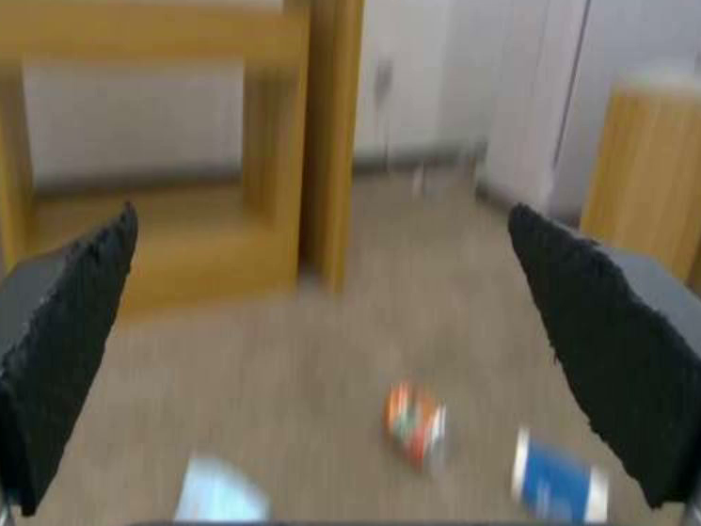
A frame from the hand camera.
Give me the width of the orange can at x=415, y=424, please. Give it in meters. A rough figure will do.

about 0.09 m

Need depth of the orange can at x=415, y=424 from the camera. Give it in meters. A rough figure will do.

about 0.69 m

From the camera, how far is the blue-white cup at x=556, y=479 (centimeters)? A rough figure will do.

about 62 cm

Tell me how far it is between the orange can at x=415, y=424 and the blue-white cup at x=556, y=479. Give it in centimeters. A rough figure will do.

about 19 cm

